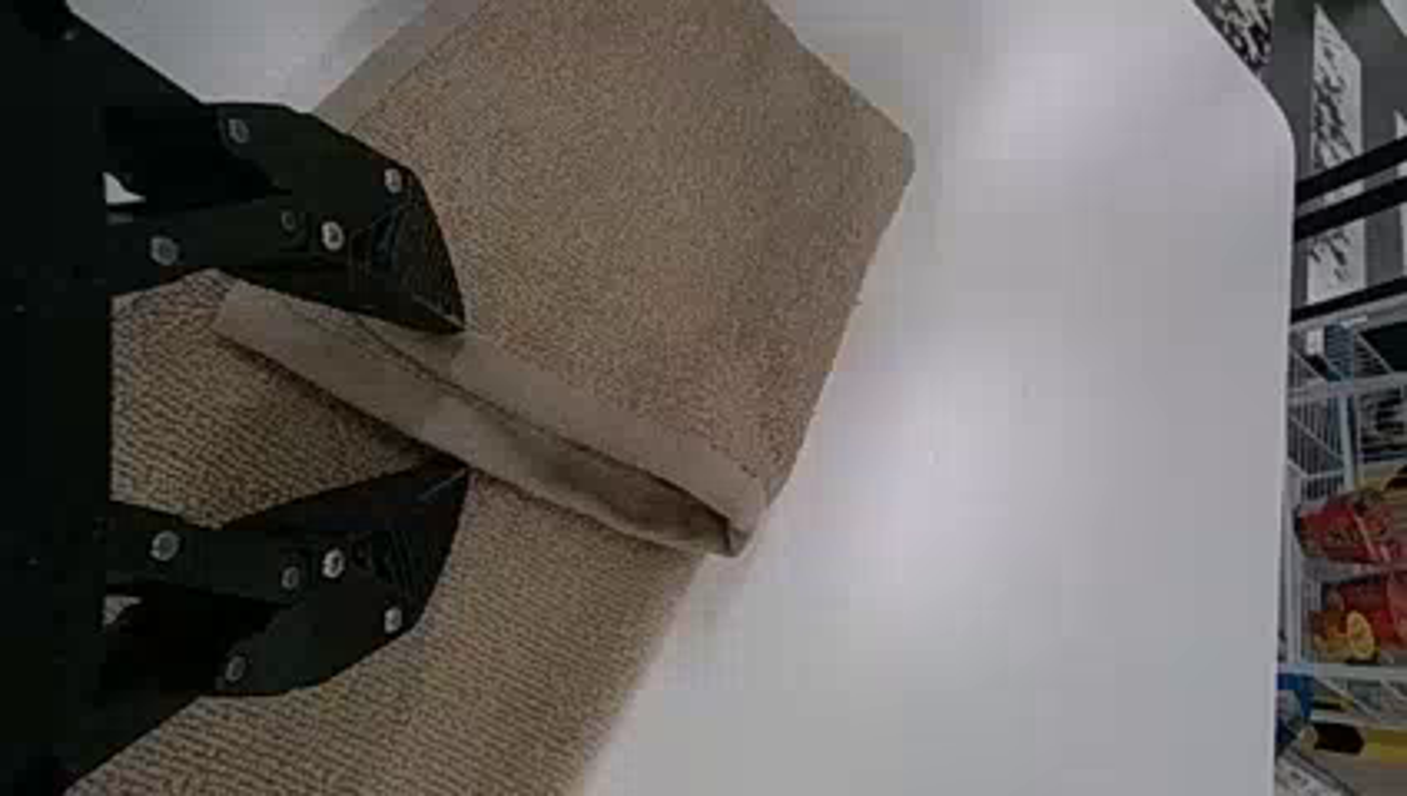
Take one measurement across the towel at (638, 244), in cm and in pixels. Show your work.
Real span: about 17.9 cm
Opposite edges: (337, 94), (839, 345)
Span in pixels = sqrt((839 - 337)^2 + (345 - 94)^2) = 561 px
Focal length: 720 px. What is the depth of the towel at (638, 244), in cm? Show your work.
Depth = focal length * real span / span in pixels = 720 * 17.9 / 561 = 23.0 cm
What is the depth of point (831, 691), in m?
0.240
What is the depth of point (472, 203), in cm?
21.7
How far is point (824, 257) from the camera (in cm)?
27.5
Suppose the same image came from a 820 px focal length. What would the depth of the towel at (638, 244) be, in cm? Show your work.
Depth = focal length * real span / span in pixels = 820 * 17.9 / 561 = 26.2 cm
